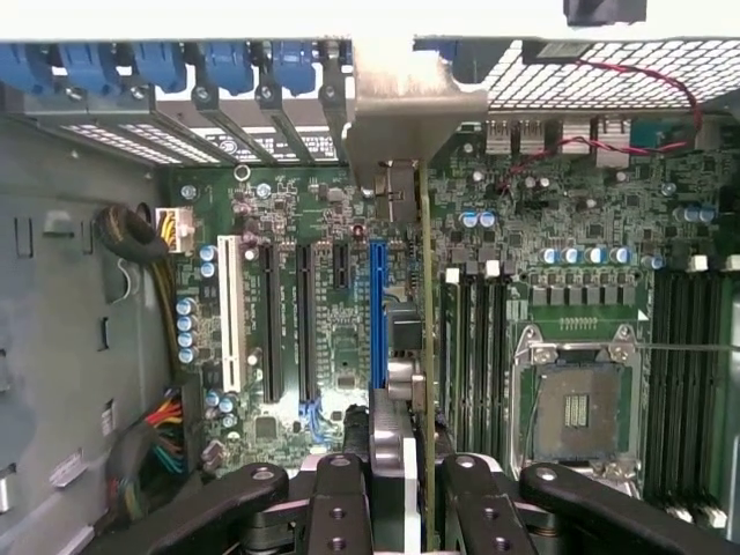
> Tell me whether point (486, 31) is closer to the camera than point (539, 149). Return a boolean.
True
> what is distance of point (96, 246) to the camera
It's about 19.6 cm away.
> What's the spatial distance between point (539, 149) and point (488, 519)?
Around 20.5 cm.
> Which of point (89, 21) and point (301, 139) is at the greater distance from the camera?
It's point (301, 139).
